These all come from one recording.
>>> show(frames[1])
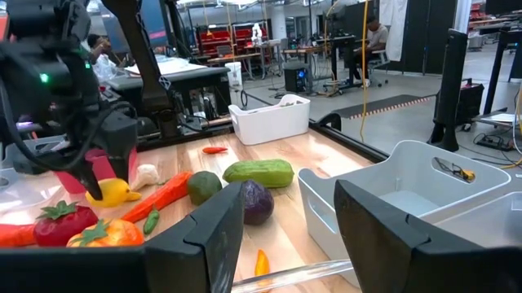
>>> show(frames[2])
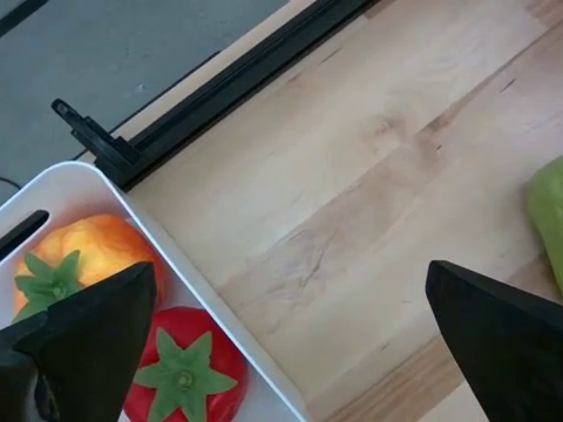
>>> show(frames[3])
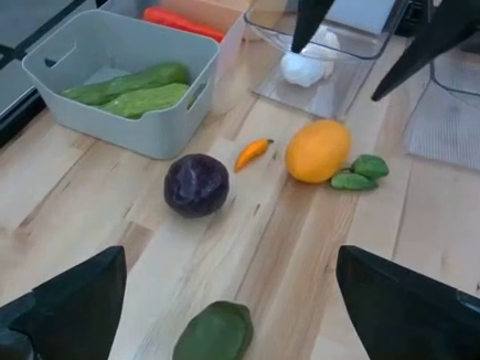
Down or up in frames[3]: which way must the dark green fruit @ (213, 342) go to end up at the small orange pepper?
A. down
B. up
B
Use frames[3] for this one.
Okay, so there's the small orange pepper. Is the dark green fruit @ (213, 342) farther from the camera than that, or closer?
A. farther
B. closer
B
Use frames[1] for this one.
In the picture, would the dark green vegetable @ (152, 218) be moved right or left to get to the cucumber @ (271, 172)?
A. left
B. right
B
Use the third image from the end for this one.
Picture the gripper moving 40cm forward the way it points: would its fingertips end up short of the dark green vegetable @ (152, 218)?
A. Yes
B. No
B
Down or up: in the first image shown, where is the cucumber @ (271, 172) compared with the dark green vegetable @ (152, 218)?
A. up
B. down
A
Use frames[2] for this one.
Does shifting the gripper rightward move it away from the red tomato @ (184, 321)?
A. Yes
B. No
A
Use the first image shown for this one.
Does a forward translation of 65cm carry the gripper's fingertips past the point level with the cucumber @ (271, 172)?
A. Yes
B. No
A
